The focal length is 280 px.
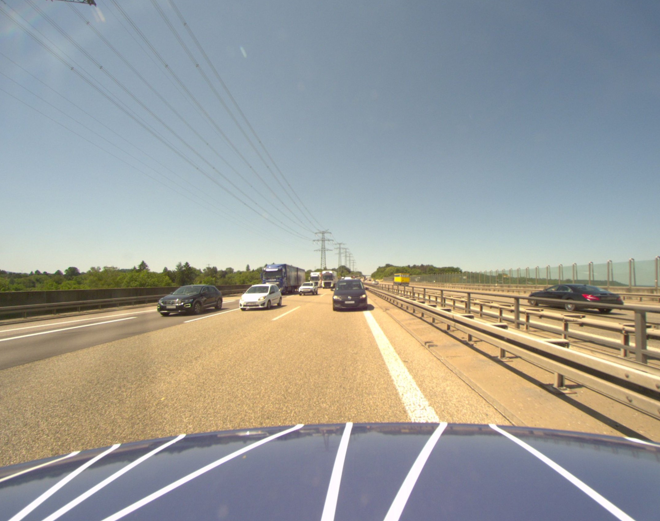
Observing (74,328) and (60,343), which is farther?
(74,328)

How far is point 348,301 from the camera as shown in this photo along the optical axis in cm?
1324

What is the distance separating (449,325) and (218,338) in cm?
678

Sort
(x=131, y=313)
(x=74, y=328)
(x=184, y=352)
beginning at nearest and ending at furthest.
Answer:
(x=184, y=352) < (x=74, y=328) < (x=131, y=313)

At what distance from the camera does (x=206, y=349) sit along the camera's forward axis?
7286 mm

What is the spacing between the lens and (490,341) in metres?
4.04

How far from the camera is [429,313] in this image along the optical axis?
7.36 metres

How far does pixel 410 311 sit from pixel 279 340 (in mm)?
6414

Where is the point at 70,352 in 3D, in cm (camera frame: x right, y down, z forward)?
(-668, 241, 757)

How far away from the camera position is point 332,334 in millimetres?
8414

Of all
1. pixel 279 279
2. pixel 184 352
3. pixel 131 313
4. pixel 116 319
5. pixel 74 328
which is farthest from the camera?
pixel 279 279

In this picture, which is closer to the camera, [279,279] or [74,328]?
[74,328]

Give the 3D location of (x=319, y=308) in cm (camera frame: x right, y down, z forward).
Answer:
(-57, 290, 1661)

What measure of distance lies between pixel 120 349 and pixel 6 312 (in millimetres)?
10632

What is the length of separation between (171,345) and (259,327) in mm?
2968

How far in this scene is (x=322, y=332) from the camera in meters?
8.87

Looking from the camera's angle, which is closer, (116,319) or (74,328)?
(74,328)

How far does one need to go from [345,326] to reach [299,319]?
3.02 metres

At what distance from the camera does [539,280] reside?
33.5 meters

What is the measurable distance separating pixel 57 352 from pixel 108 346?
3.29 feet

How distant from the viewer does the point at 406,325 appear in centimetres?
900

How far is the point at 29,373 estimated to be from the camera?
586 centimetres

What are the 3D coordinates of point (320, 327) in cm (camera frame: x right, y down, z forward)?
(-32, 242, 996)
